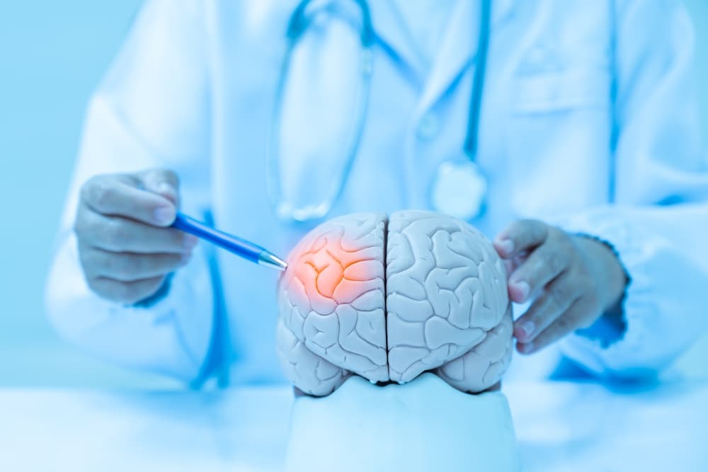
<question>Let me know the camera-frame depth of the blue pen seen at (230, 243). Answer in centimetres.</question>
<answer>Its depth is about 66.1 cm.</answer>
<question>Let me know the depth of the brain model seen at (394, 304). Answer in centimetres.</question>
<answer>Its depth is about 57.6 cm.</answer>
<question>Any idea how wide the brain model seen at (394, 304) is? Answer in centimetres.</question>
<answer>About 13.2 cm across.</answer>
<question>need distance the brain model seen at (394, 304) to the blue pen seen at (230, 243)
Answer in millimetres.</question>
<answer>Just about 138 mm.</answer>
